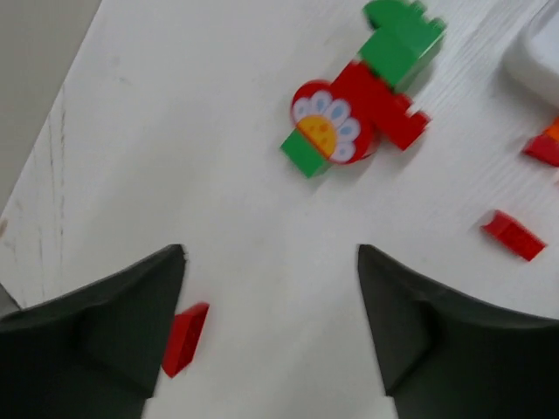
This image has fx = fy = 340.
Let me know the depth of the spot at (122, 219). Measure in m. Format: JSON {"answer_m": 0.336}
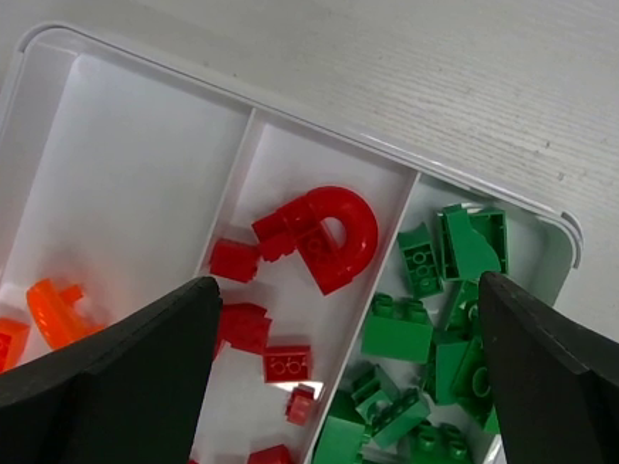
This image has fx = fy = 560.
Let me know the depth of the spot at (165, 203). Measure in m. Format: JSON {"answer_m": 0.295}
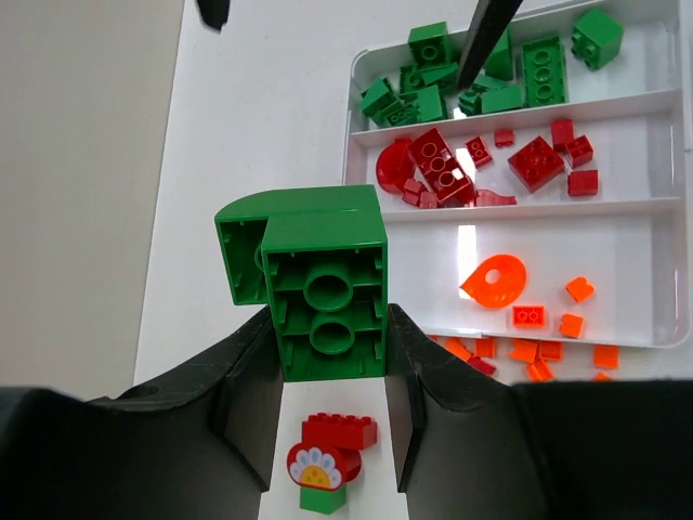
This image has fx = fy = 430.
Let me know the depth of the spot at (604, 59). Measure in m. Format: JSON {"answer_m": 0.337}
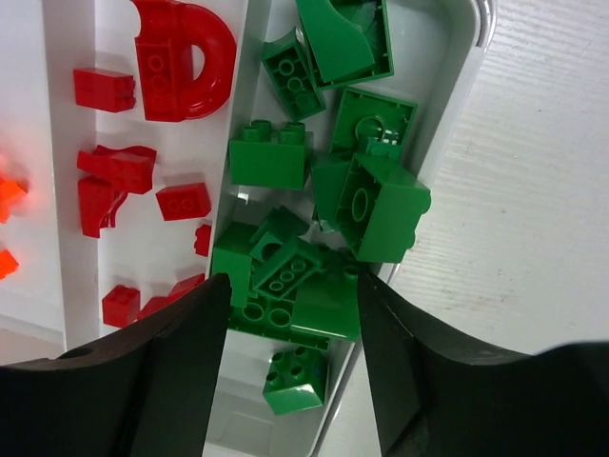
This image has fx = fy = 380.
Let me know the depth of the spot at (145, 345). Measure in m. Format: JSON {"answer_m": 0.079}
